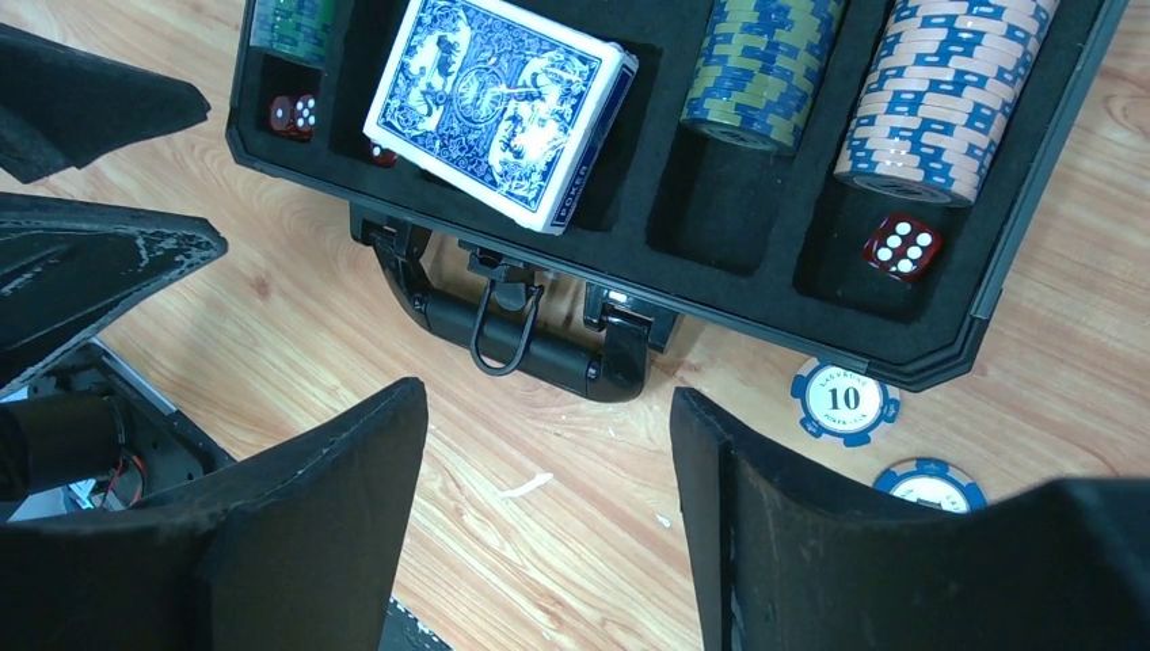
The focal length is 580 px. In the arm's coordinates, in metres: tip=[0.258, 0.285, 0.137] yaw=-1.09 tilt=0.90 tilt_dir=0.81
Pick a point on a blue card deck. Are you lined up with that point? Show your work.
Blue card deck: pixel (501, 94)
Spot straight below the gripper: (641, 358)
Offset right in the image ≈ -0.039 m
Offset up in the image ≈ 0.096 m
Image right, in the arm's axes = (cos(yaw), sin(yaw)) = (cos(-1.09), sin(-1.09)) = (0.462, -0.887)
Image up, in the arm's axes = (-sin(yaw), cos(yaw)) = (0.887, 0.462)
Move = offset right * image right + offset up * image up = -0.039 * (0.462, -0.887) + 0.096 * (0.887, 0.462) = (0.067, 0.079) m
Goal = tip + move = (0.258, 0.285) + (0.067, 0.079) = (0.325, 0.364) m
Length of the move = sqrt(0.067^2 + 0.079^2) = 0.104 m
Lined up (within 0.02 m)? 0.104 >= 0.02, so no
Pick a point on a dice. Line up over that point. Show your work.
Dice: pixel (903, 244)
Spot straight below the gripper: (641, 358)
Offset right in the image ≈ 0.088 m
Offset up in the image ≈ 0.040 m
Image right, in the arm's axes = (cos(yaw), sin(yaw)) = (cos(-1.09), sin(-1.09)) = (0.462, -0.887)
Image up, in the arm's axes = (-sin(yaw), cos(yaw)) = (0.887, 0.462)
Move = offset right * image right + offset up * image up = 0.088 * (0.462, -0.887) + 0.040 * (0.887, 0.462) = (0.076, -0.060) m
Goal = tip + move = (0.258, 0.285) + (0.076, -0.060) = (0.334, 0.225) m
Length of the move = sqrt(0.076^2 + (-0.060)^2) = 0.097 m
Lined up before moving (within 0.02 m)? 0.097 >= 0.02, so no
